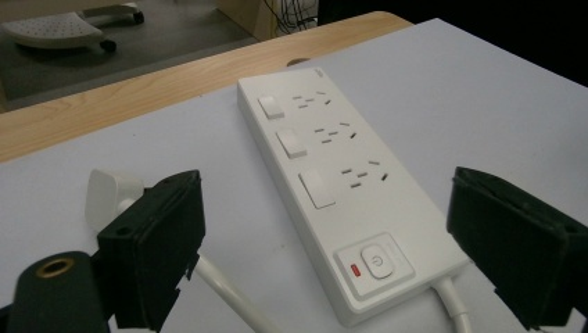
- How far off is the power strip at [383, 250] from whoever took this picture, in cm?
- Approximately 17.0 cm
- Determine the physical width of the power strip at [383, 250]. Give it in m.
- Approximately 0.088 m
